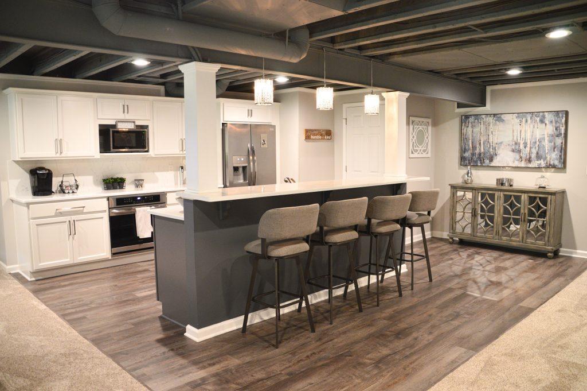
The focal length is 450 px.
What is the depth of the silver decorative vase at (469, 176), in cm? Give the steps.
Opposite edges: (468, 166), (469, 184)
Physical size ≈ 27.7 cm
Size in the image = √((469 − 468)² + (184 − 166)²) = 18 px
Distance = focal length × physical size / size in the image = 450 × 27.7 / 18 = 692.5 cm
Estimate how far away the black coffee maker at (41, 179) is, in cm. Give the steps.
Opposite edges: (40, 166), (40, 196)
Physical size ≈ 35.4 cm
Size in the image = 196 − 166 = 30 px
Distance = focal length × physical size / size in the image = 450 × 35.4 / 30 = 531.0 cm
